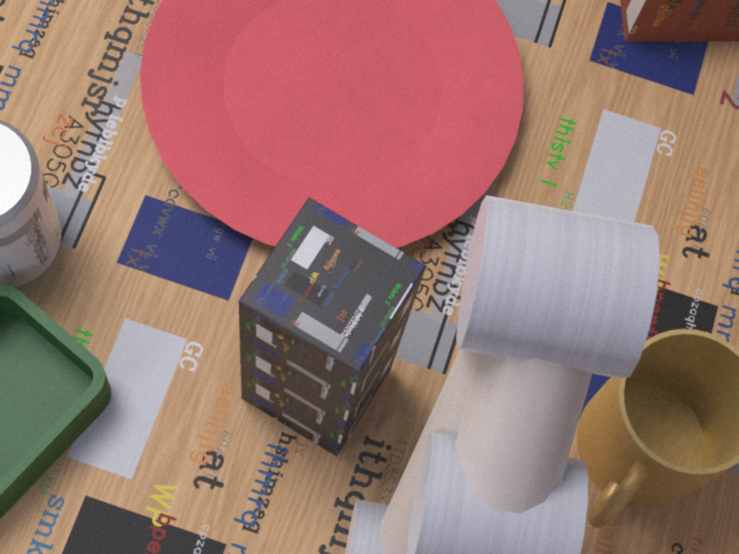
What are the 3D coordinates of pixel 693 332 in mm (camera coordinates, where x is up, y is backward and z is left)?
(-33, -809, -190)

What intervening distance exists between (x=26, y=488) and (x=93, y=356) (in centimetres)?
9.2

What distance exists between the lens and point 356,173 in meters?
0.941

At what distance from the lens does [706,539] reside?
87.9cm

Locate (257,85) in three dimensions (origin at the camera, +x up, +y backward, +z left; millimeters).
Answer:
(133, -958, 78)

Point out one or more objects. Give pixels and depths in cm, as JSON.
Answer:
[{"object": "box", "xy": [324, 324], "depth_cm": 69.9}, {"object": "plate", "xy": [332, 108], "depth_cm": 95.6}]

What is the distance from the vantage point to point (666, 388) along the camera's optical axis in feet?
2.975

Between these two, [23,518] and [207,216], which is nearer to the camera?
[23,518]

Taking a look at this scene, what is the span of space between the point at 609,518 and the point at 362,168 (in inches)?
11.59

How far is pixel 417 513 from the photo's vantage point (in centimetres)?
68.8

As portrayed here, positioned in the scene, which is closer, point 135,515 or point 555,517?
point 555,517

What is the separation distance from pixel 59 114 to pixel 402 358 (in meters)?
0.288

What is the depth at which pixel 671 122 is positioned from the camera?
3.209 feet

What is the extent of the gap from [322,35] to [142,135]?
146 millimetres

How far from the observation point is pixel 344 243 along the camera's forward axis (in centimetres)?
71.5

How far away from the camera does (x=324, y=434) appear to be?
2.769 feet

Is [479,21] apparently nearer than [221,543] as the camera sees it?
No

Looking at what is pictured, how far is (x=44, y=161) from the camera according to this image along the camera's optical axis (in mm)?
930
